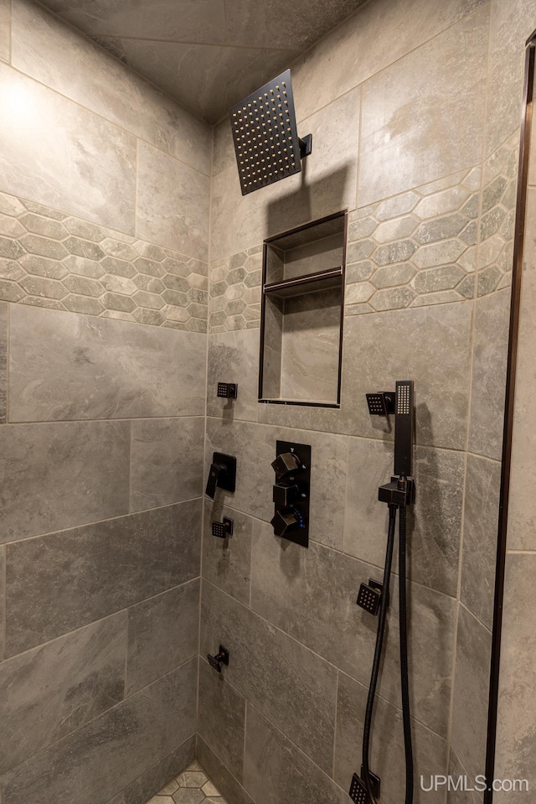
How far is the spot at (56, 520) to the small black wall lever at (221, 474)?
roughly 29.5 centimeters
I'd like the distance from the camera to the small black wall lever at (221, 474).
roughly 82.6 centimeters
Nearer to camera: the spot at (70, 389), or the spot at (527, 157)?
the spot at (527, 157)
I'm trying to figure out if the spot at (510, 474) or the spot at (56, 520) is closer to the camera. Which?
the spot at (510, 474)
Report the point-to-point distance between the spot at (527, 157) and the spot at (510, 474).
roughly 32.7 centimeters
